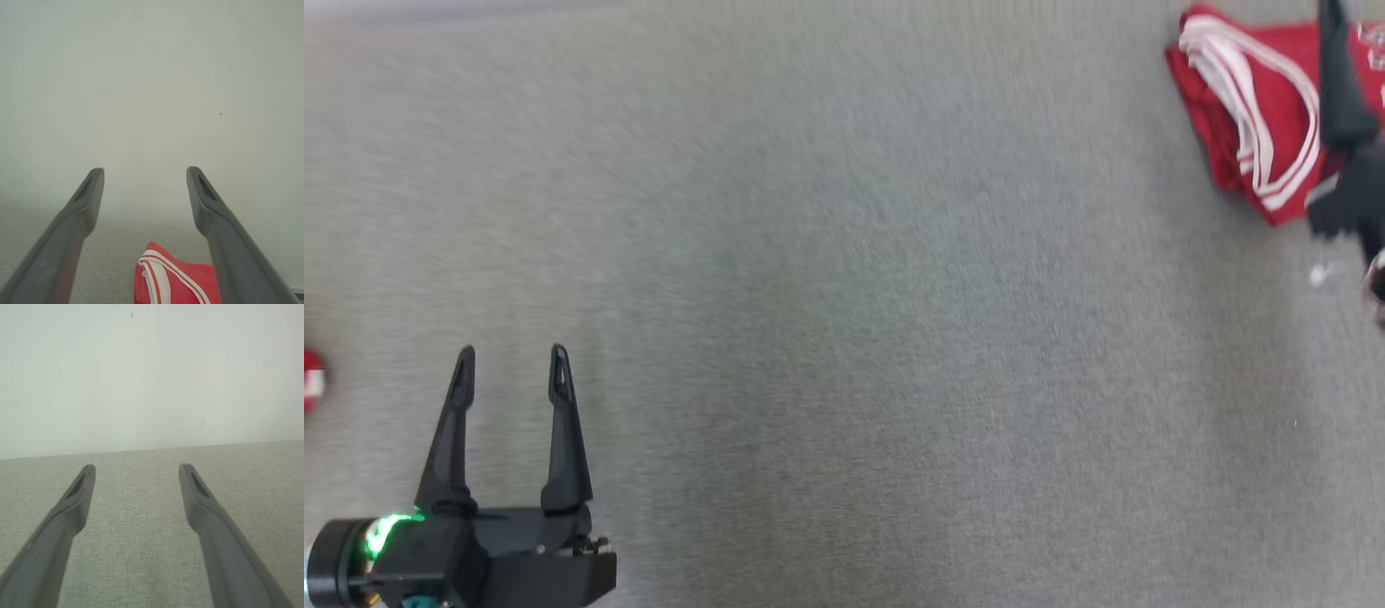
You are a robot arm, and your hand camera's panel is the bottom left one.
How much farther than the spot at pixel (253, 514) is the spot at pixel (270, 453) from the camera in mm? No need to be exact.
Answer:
152 mm.
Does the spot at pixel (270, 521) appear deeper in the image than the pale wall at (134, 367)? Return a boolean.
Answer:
False
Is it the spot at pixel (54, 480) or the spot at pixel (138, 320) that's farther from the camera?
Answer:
The spot at pixel (138, 320).
